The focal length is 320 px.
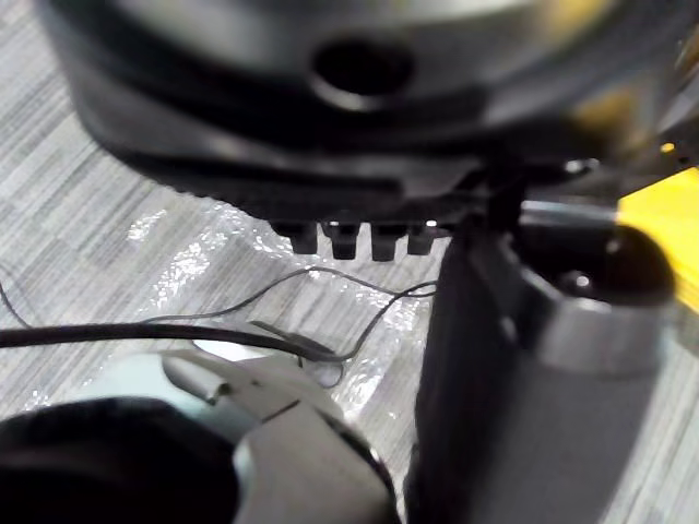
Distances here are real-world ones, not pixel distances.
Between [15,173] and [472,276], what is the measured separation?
3.520 feet

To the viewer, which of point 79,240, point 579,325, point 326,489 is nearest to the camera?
point 579,325

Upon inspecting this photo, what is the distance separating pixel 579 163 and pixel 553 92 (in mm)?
12

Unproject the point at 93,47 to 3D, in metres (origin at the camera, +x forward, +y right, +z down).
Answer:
(0.041, -0.034, -0.030)

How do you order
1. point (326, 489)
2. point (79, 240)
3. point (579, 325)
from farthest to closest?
point (79, 240) → point (326, 489) → point (579, 325)

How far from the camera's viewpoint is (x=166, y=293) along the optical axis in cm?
68.9

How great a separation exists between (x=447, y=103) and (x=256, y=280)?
2.338ft

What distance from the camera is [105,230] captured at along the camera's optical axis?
0.707m

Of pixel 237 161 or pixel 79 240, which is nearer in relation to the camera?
pixel 237 161

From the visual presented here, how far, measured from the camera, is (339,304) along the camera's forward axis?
0.720m

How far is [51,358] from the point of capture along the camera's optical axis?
657 millimetres

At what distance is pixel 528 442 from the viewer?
4.7 cm

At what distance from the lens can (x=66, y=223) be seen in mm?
705

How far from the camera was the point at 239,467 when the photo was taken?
7.4cm

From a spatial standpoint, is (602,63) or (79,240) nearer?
(602,63)

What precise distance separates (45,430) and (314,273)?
2.163 feet

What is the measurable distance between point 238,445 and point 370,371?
64.3 cm

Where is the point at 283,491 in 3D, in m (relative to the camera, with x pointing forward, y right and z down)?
(0.072, -0.018, 0.047)

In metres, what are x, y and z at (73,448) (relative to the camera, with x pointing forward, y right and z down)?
(0.069, -0.062, 0.036)

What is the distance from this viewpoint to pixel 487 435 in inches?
1.94

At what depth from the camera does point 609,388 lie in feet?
0.136

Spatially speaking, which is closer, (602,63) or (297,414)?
(602,63)

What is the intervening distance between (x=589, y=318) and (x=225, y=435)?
0.273ft
